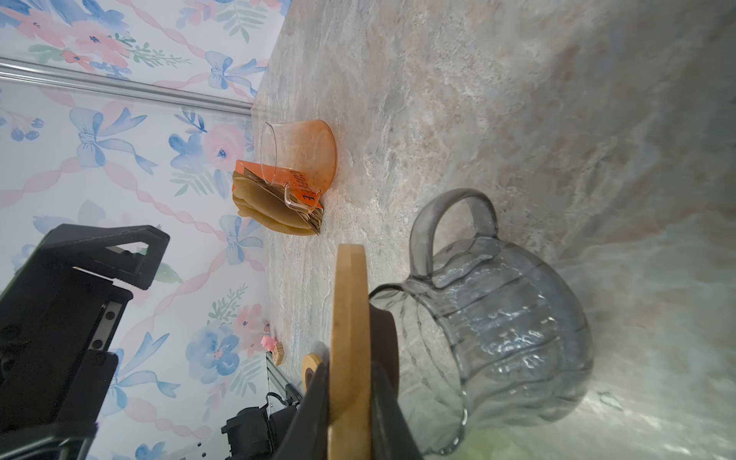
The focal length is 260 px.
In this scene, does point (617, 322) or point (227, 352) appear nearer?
point (617, 322)

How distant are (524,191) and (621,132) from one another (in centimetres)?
4.9

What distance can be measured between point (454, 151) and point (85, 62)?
0.871m

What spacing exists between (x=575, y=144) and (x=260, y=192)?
0.354 metres

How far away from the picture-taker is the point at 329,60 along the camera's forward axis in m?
0.370

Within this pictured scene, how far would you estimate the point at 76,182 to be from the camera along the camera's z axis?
62.7cm

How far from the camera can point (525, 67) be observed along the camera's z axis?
6.37 inches

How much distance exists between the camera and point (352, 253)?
4.23 inches

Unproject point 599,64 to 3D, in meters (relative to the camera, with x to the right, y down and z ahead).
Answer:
(0.130, -0.080, 0.134)

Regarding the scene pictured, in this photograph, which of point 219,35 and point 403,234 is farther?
point 219,35

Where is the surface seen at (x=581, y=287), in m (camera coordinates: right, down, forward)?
(0.131, 0.030, 0.145)

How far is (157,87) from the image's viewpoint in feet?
2.340

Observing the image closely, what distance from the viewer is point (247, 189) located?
0.383 meters

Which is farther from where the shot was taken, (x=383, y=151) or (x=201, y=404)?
(x=201, y=404)

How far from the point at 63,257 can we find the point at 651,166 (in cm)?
33.6

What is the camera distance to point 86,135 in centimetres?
64.7

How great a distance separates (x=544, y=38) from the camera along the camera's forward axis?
153 mm

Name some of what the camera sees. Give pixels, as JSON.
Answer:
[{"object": "orange pack", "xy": [243, 165]}, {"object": "orange glass cup", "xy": [314, 155]}, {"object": "glass jug", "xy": [497, 326]}]
